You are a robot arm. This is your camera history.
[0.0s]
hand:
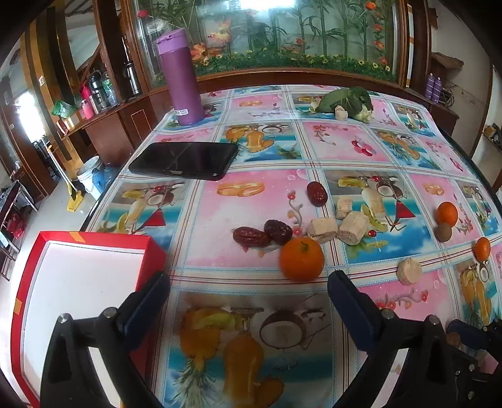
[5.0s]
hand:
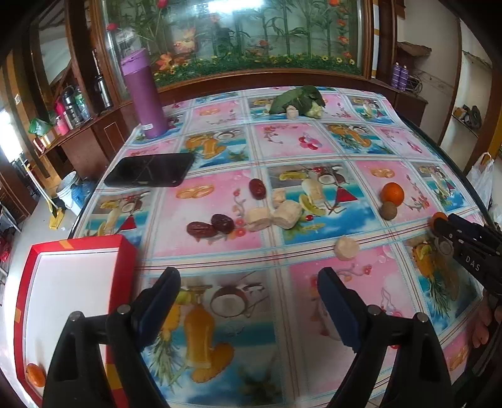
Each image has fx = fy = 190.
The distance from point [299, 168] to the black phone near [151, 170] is 0.233 m.
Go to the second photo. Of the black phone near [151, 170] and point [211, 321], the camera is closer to point [211, 321].
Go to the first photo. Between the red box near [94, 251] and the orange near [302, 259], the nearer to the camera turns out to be the orange.
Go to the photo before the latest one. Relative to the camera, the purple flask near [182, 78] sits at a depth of 0.292 m.
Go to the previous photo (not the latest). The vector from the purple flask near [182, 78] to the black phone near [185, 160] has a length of 0.201 m.
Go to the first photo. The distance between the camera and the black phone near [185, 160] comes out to 0.251 m.
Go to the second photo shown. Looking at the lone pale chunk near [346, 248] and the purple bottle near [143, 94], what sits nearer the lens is the lone pale chunk.
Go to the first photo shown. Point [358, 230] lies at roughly 0.143 m from the camera.
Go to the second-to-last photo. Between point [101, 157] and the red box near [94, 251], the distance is 1.601 m.
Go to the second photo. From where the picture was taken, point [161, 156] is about 0.302 m away.
